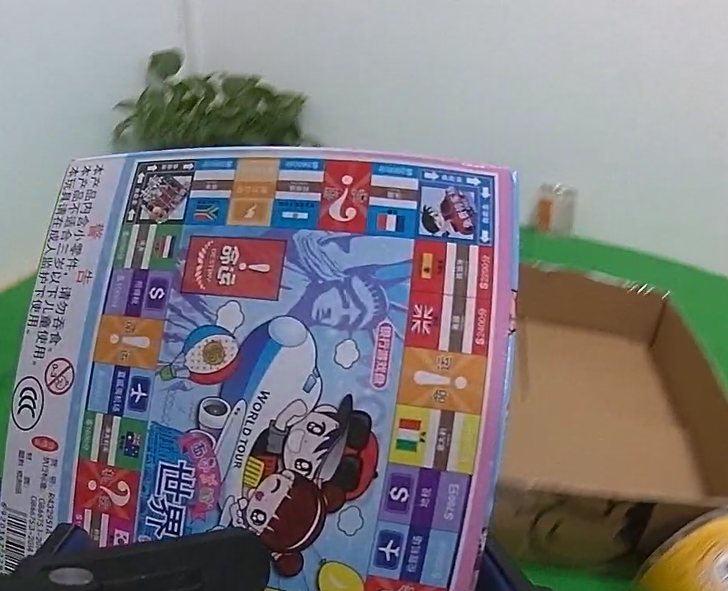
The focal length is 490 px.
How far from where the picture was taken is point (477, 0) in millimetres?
864

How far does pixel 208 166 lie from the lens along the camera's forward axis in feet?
0.424

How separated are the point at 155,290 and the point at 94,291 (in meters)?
0.021

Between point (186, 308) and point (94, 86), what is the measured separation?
933 mm

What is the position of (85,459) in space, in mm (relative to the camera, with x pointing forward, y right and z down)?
(109, -74, 42)

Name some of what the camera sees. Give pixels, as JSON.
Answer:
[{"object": "yellow can", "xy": [721, 589]}]

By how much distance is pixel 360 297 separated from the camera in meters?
0.115

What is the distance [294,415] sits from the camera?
0.355 feet

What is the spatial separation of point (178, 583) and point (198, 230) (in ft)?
0.291

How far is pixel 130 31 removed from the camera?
2.789 ft

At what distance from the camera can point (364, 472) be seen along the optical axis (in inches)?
4.06

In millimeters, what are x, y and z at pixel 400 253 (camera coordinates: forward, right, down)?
(117, 9, -10)

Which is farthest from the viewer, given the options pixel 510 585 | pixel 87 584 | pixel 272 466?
pixel 272 466

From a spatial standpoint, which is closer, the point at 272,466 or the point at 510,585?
the point at 510,585

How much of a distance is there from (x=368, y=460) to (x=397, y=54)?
102.4cm

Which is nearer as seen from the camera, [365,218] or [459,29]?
[365,218]

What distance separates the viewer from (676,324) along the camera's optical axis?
419 millimetres

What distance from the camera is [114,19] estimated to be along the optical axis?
2.606 ft
